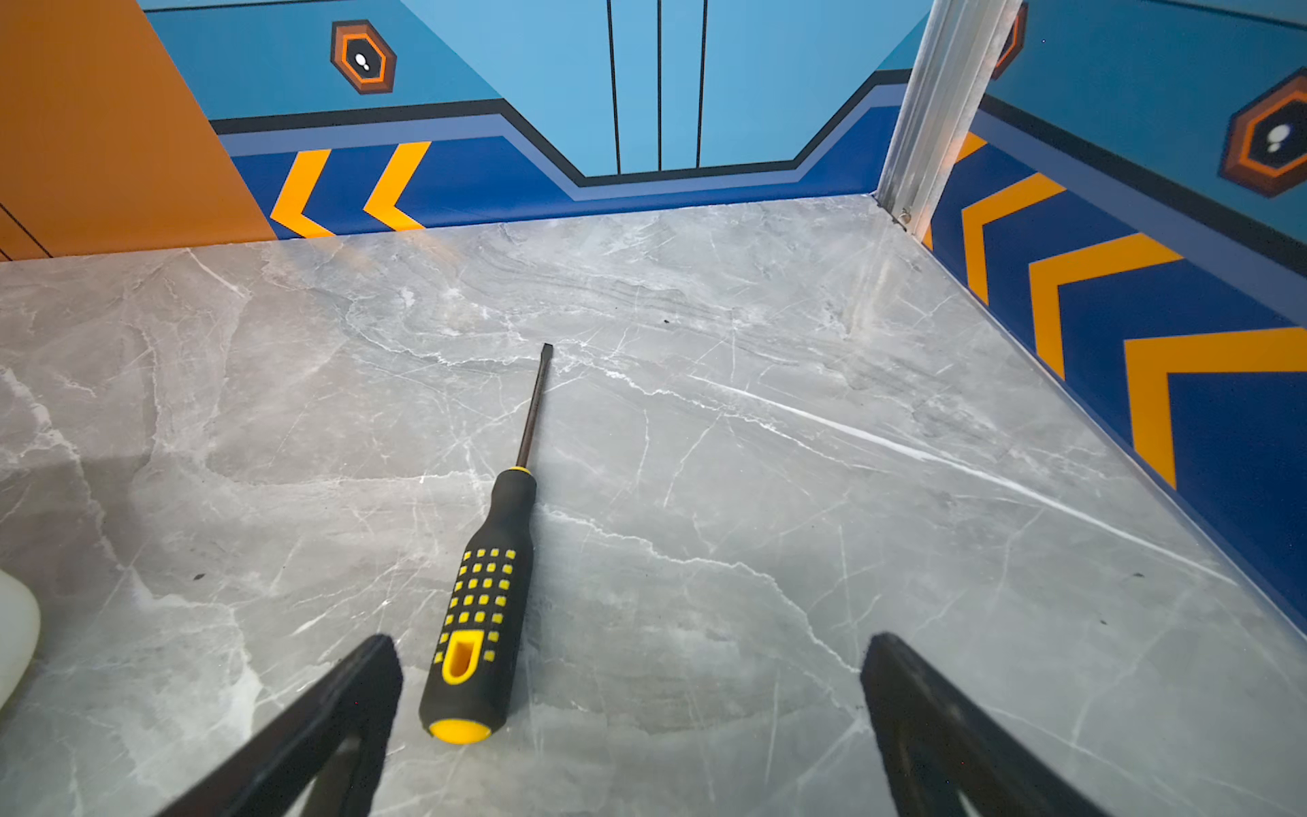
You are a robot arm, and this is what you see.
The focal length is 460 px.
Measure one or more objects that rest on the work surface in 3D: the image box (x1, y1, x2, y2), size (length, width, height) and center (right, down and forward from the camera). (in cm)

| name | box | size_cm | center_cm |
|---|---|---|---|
| black yellow screwdriver | [419, 344, 553, 745] | [12.7, 2.4, 2.8] | [-5.6, 4.9, 18.4] |

